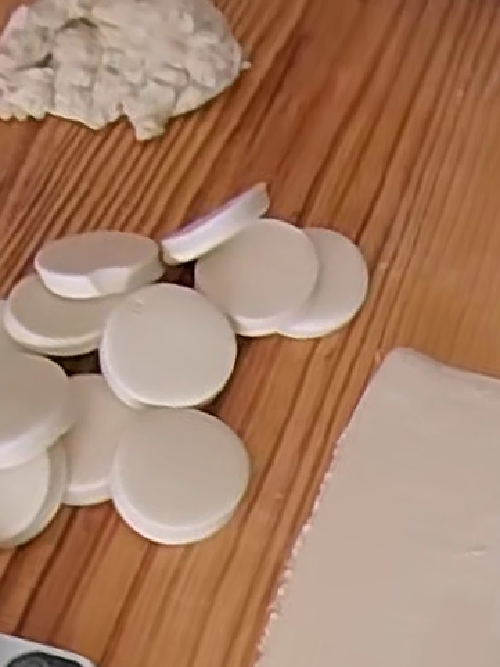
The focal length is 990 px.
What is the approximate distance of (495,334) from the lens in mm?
599

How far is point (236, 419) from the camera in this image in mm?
578

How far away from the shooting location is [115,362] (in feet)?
1.83

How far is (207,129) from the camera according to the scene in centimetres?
69.5

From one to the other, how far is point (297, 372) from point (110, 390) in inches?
4.38

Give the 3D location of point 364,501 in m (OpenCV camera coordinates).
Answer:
(0.063, 0.092, 0.533)

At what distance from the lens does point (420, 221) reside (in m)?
0.65

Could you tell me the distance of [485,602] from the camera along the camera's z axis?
495 mm

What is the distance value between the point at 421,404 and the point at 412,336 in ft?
0.20

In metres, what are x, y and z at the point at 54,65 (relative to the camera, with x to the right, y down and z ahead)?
(-0.127, -0.173, 0.696)

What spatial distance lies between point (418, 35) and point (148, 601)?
45.3cm

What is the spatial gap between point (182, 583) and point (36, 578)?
7.7 centimetres

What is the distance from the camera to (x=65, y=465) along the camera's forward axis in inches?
21.17

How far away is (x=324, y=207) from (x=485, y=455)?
0.21 m

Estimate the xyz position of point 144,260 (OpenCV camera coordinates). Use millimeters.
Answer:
(-63, -43, 622)

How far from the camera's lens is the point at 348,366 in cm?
59.7

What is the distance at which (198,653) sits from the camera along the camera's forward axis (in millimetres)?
500
